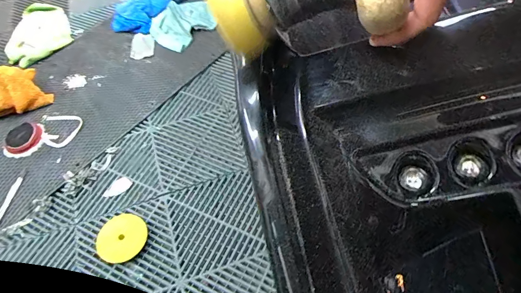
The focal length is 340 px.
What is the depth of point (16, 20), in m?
1.09
